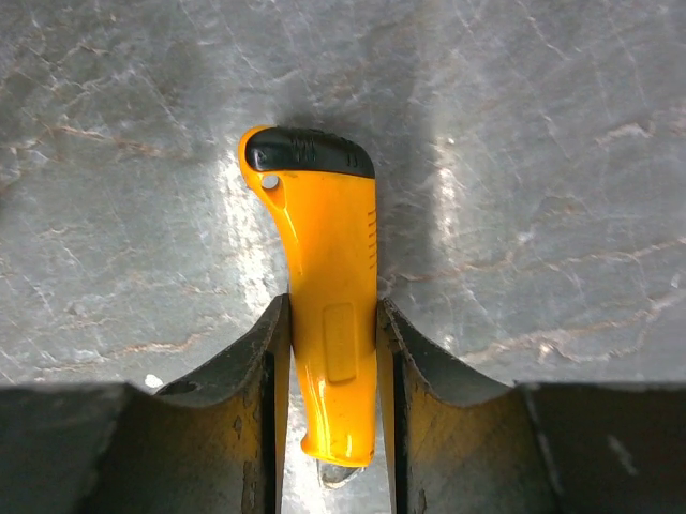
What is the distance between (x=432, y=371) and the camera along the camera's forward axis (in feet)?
0.277

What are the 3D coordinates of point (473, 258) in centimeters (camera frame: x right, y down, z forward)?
(4.6, 0.0, 14.6)

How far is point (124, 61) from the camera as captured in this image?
5.29 inches

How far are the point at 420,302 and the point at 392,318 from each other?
0.113ft

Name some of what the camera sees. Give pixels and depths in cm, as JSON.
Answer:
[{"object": "tabletop", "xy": [536, 161], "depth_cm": 13.3}, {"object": "yellow utility knife", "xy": [323, 237], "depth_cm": 12.7}]

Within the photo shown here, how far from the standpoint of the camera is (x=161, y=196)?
0.488 feet

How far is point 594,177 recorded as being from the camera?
0.133 metres

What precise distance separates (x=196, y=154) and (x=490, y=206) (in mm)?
101

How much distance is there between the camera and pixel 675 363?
15.2cm

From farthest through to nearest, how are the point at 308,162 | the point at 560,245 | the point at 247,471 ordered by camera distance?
the point at 560,245 → the point at 308,162 → the point at 247,471

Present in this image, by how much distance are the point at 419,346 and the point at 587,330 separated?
0.088 m

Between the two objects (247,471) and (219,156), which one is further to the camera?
(219,156)

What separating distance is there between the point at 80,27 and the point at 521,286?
169mm

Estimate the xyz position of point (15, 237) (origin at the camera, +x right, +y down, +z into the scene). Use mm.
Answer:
(-125, -8, 159)

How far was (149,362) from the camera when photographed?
174mm

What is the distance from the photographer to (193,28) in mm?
129

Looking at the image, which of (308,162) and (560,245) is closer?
(308,162)

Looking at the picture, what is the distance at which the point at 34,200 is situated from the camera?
154 mm
